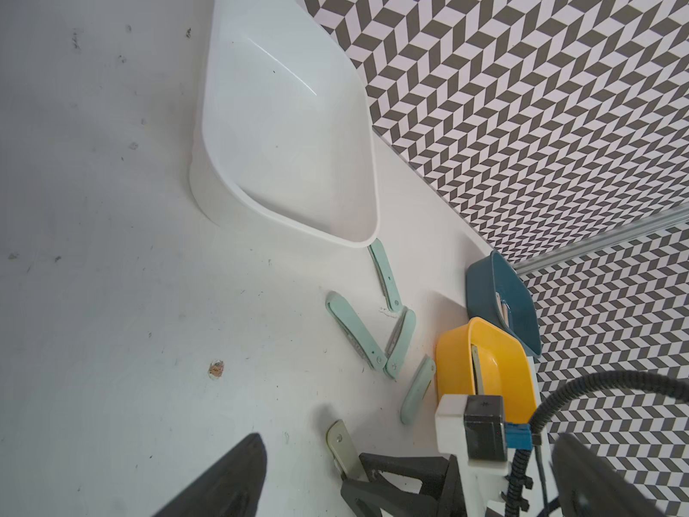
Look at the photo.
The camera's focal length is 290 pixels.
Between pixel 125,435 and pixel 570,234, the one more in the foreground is pixel 125,435.
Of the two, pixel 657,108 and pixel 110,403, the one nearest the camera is pixel 110,403.
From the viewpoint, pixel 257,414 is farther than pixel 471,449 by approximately 63 mm.
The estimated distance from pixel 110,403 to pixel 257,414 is 88 mm.
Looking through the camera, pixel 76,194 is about 218 mm away.
